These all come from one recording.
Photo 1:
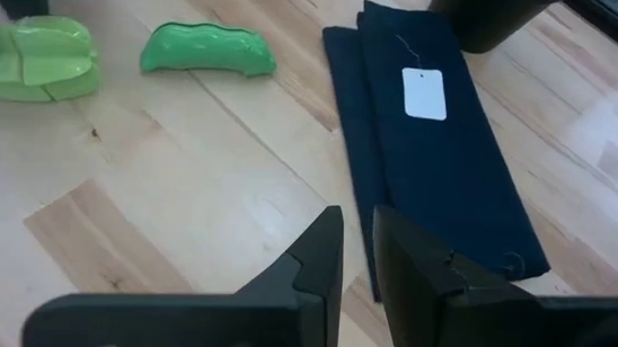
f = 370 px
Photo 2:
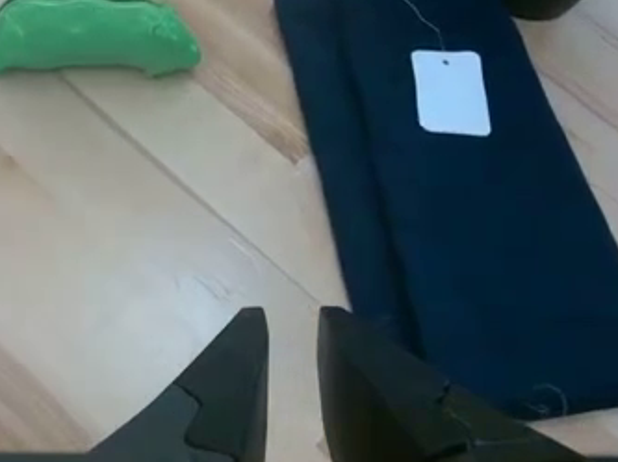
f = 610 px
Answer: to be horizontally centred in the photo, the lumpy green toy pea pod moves right.
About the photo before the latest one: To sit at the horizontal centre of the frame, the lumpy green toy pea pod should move right.
